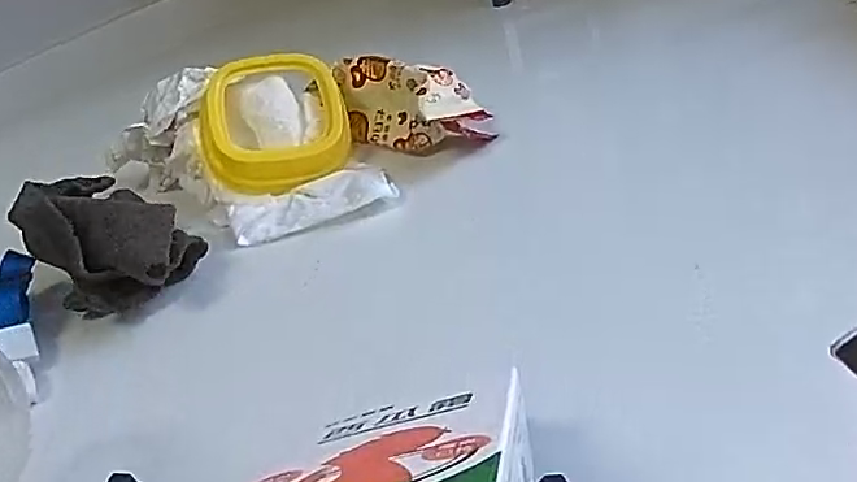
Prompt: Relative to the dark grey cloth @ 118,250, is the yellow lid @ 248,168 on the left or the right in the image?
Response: Right

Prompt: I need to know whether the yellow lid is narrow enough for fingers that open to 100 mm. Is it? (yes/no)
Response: Yes

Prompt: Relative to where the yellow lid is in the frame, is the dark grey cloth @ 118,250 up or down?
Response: Down

